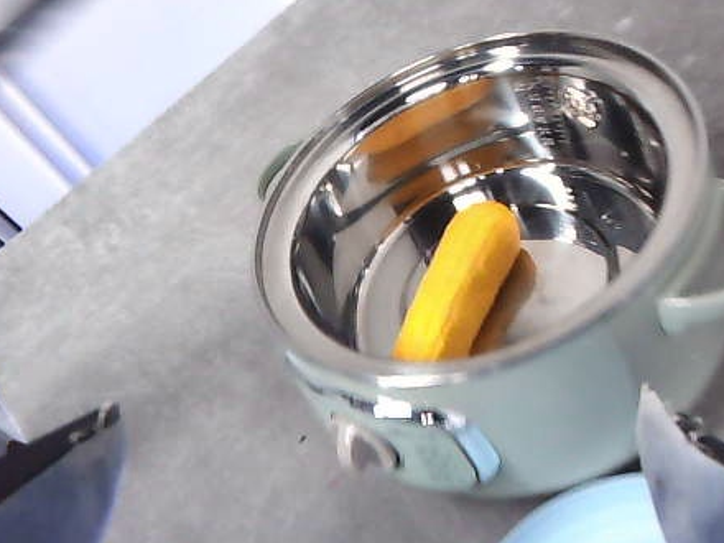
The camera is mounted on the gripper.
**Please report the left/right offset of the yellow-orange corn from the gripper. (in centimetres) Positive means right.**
+4.1

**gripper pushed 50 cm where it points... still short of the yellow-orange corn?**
No

